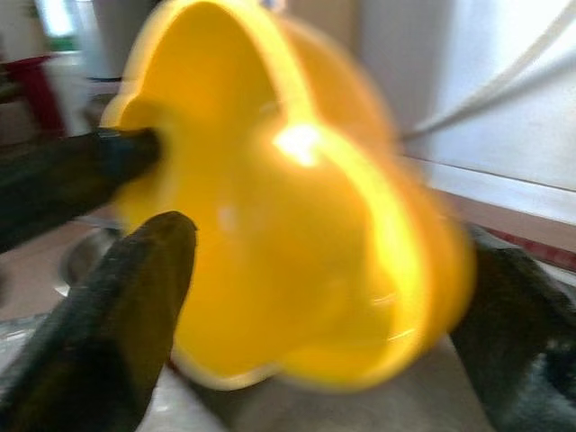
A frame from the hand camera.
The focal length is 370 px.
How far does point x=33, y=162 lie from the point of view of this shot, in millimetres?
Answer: 127 millimetres
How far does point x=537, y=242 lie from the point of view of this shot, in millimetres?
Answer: 353 millimetres
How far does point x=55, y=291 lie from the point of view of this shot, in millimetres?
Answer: 318 millimetres
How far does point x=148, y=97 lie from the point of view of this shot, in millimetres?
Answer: 146 millimetres
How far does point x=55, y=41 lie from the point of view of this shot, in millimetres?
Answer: 547 millimetres
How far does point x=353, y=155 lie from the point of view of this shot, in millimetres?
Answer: 63 millimetres
